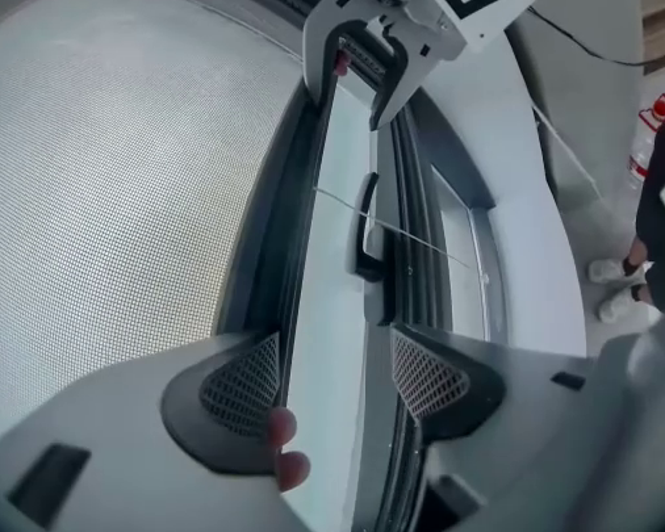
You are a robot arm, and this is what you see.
- Answer this for the image: point (263, 204) closer to the camera than point (309, 298)? Reply YES or NO.
- YES.
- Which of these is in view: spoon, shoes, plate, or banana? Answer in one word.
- shoes
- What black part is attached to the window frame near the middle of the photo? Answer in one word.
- handle
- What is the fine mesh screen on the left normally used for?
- keeping insects out
